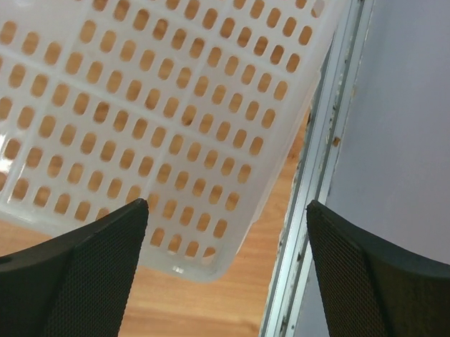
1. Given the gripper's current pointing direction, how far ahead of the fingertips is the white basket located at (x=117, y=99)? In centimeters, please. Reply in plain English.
Projected onto the approach axis, the distance from the fingertips to the white basket comes to 11 cm.
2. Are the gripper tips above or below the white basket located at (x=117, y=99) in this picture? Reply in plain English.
In the picture, the gripper tips are below the white basket located at (x=117, y=99).
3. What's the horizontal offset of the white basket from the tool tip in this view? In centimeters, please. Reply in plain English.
With respect to the gripper tips, the lateral displacement of the white basket is 9 cm left.
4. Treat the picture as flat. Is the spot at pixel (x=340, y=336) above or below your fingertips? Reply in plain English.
In the picture, the spot at pixel (x=340, y=336) is below the fingertips.
